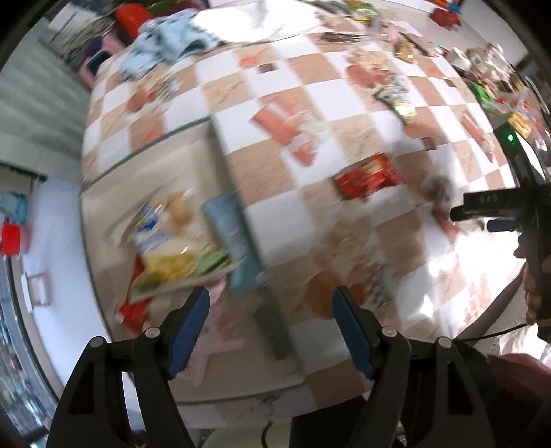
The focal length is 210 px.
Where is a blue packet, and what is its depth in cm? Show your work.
Location: (231, 234)
Edge pixels: (218, 196), (252, 291)
Size in the image = √((252 − 218)² + (291 − 196)²) = 101 px
Physical size ≈ 9.3 cm
Distance from the camera = focal length × physical size / size in the image = 210 × 9.3 / 101 = 19.3 cm
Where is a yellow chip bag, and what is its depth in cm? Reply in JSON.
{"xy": [165, 248], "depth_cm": 15.0}
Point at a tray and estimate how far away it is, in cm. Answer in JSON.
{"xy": [205, 161], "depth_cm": 21.0}
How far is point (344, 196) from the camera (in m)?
0.201
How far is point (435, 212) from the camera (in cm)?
19.4
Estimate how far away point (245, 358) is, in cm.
18.5
